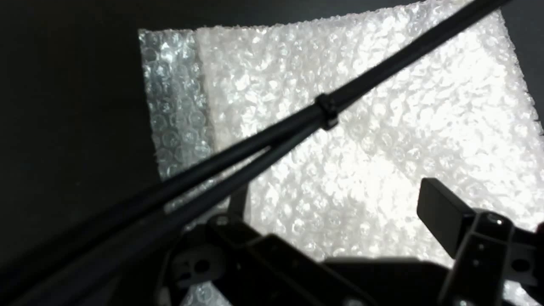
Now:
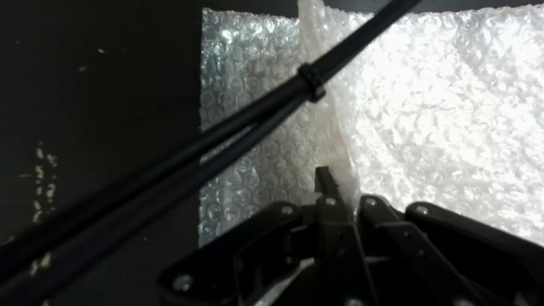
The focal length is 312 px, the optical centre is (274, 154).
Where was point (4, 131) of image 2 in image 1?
out of view
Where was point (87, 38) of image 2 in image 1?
out of view
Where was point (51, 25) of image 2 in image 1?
out of view
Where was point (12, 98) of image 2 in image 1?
out of view
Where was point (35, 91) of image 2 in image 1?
out of view
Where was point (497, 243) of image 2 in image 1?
on the gripper
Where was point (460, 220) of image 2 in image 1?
on the gripper
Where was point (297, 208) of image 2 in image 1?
on the gripper
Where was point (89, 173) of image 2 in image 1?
out of view
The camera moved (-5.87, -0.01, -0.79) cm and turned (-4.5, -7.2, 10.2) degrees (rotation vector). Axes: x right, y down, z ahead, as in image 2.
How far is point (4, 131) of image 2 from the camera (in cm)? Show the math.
Same point in image 1: out of view, so can't triangulate
Estimated depth ~ 20.1 cm
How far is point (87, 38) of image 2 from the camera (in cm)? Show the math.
Same point in image 1: out of view, so can't triangulate
Estimated depth ~ 21.1 cm
